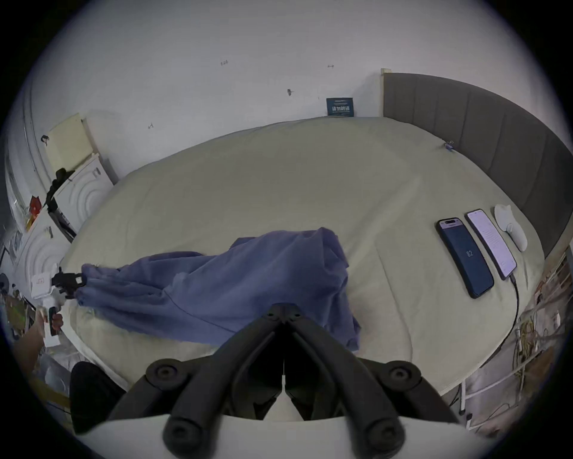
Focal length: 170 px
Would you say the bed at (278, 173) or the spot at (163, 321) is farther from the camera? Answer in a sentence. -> Seen from the camera, of the bed at (278, 173) and the spot at (163, 321) the further one is the bed at (278, 173).
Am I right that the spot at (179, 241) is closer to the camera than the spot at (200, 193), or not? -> Yes.
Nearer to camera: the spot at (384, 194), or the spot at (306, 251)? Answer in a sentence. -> Comparing the spot at (384, 194) with the spot at (306, 251), the nearer to the camera is the spot at (306, 251).
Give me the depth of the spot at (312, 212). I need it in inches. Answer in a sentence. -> The distance between the lens and the spot at (312, 212) is 11.2 inches.
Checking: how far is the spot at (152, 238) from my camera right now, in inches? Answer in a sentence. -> As far as I can tell, the spot at (152, 238) is 12.1 inches from the camera.
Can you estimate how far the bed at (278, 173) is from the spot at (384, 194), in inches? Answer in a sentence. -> The segment joining the spot at (384, 194) and the bed at (278, 173) has a length of 9.6 inches.
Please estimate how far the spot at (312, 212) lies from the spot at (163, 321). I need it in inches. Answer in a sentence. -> The real-world distance between the spot at (312, 212) and the spot at (163, 321) is approximately 10.9 inches.
